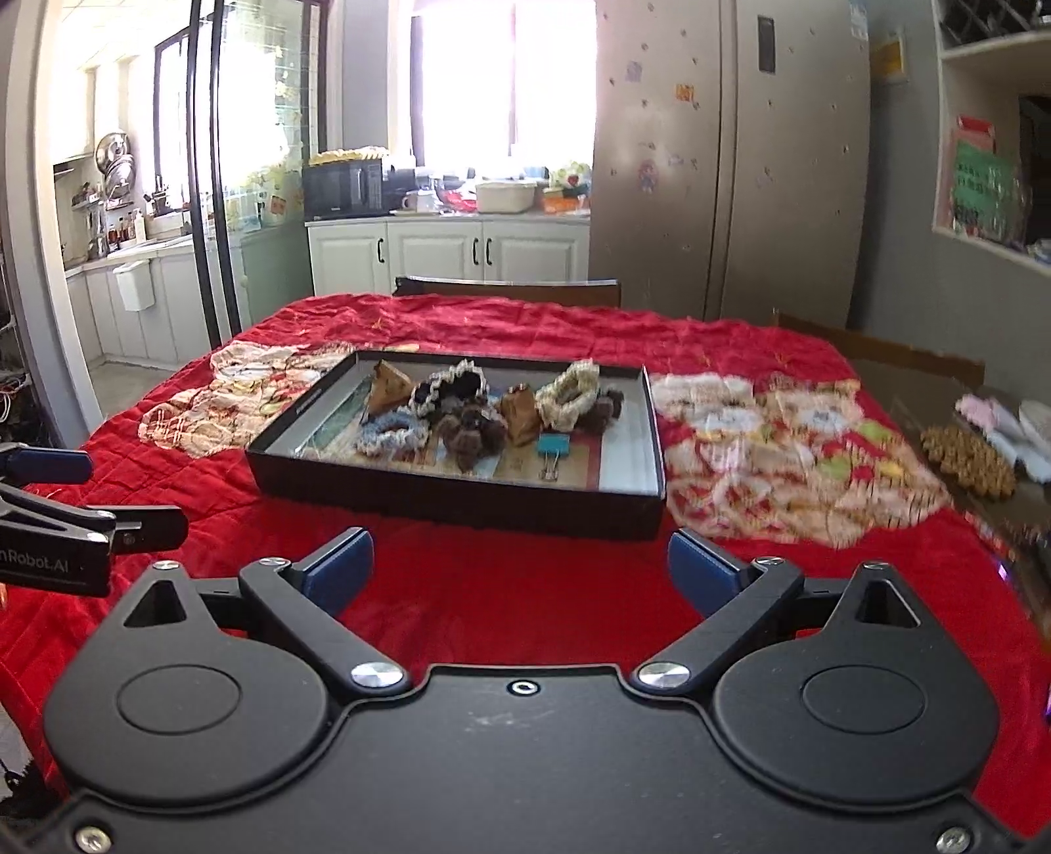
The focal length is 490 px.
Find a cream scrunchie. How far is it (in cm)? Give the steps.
Pixel: (571, 395)
Endpoints: (541, 420), (598, 376)
Apparent size = √((598 − 541)² + (420 − 376)²) = 72 px
True size ≈ 6.4 cm
Distance from the camera = focal length × true size ÷ apparent size = 490 × 6.4 ÷ 72 = 43.6 cm
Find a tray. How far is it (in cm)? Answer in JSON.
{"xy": [607, 493], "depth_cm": 31.0}
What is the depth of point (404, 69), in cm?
203.8
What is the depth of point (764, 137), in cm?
120.1
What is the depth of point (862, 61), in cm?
96.3
